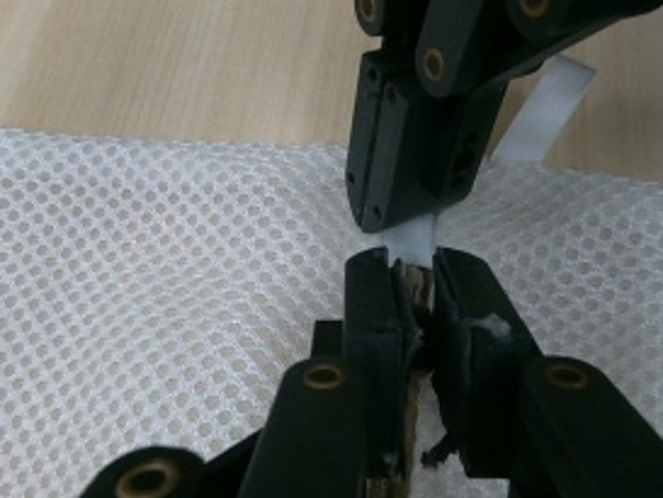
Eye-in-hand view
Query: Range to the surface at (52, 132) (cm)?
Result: about 15.0cm
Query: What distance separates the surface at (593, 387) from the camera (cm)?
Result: about 5.9cm
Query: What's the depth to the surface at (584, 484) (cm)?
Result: about 4.7cm
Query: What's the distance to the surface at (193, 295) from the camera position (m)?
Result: about 0.126m
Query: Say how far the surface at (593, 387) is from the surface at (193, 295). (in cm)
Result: about 9.2cm
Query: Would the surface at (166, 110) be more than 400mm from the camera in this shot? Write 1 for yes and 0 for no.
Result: 0
